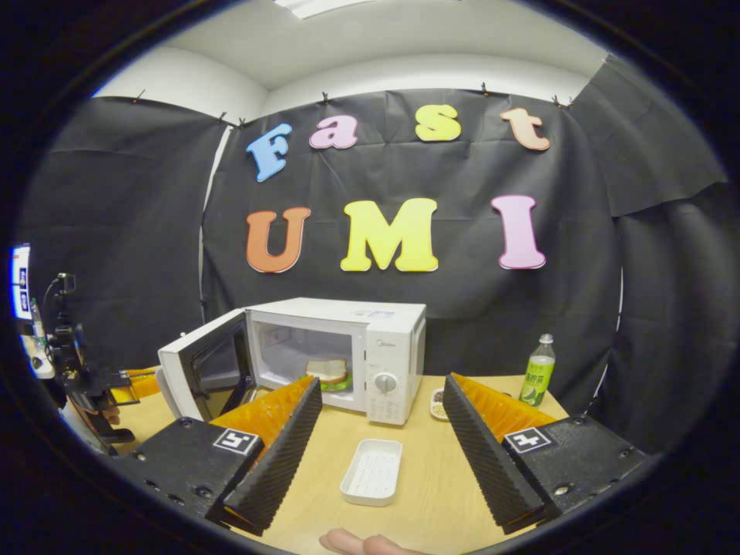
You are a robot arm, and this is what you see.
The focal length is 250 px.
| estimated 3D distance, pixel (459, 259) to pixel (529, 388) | 0.530 meters |
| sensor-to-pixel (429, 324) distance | 0.824 meters |
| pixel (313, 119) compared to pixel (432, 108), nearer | Pixel (432, 108) |
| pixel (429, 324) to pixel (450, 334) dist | 0.084 meters |
